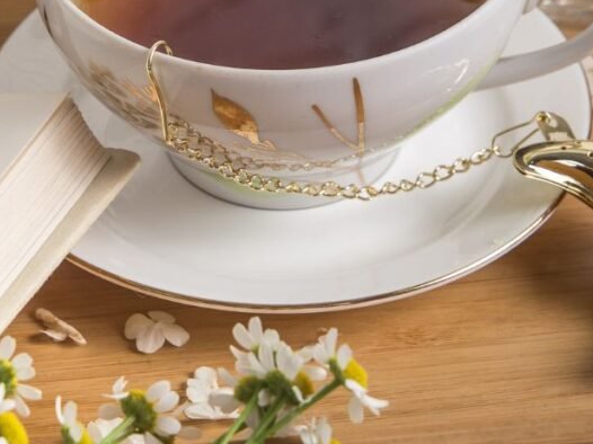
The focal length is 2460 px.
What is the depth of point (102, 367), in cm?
48.7
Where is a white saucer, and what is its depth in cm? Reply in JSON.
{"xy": [316, 238], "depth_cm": 49.3}
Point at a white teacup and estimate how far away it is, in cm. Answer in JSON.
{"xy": [335, 96], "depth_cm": 46.2}
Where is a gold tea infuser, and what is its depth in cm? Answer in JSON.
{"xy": [581, 170], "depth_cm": 49.3}
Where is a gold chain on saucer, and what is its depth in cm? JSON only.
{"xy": [327, 189], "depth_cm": 49.2}
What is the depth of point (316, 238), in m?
0.493
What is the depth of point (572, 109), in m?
0.514
